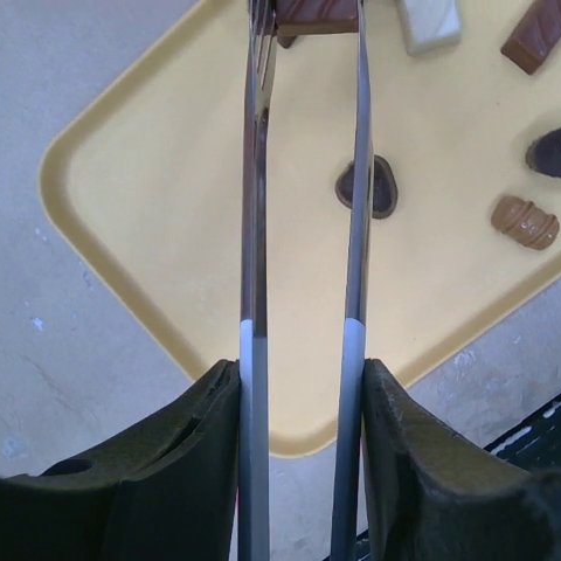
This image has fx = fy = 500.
How far are the fingers' ends from the tray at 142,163?
177 millimetres away.

tcp to the brown chocolate at 520,219 along the approach axis, how far
Approximately 114 millimetres.

Is the brown chocolate at 520,219 found on the right side of the jaws from the camera's view? (Y/N)
Y.

